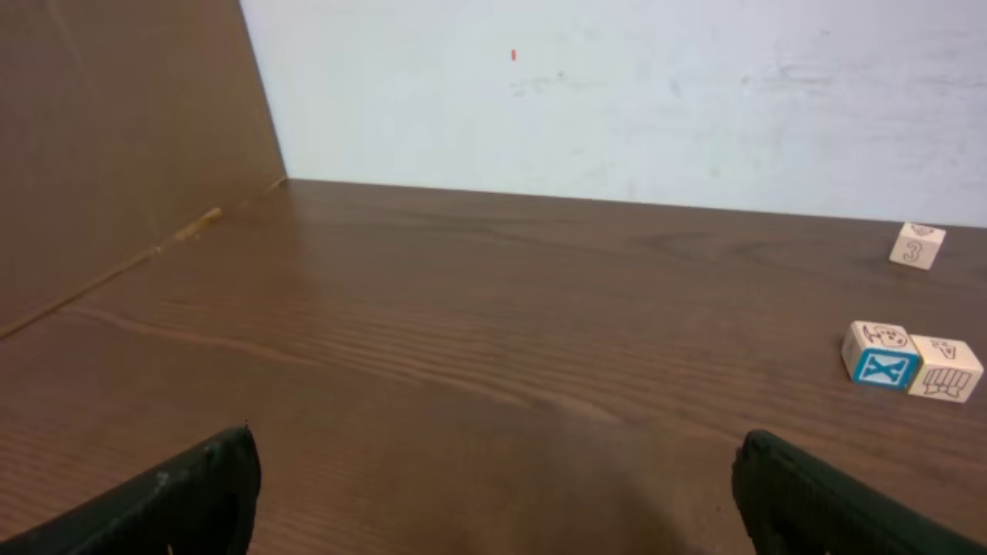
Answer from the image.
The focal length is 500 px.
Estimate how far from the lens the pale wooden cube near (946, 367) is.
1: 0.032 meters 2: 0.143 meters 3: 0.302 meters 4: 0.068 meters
3
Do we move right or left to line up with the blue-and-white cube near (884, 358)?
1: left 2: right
2
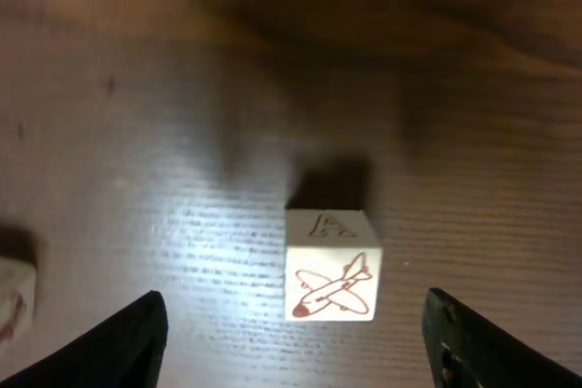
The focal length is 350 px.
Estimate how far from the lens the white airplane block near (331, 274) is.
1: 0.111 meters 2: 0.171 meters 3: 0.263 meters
1
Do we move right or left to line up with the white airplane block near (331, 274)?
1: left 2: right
2
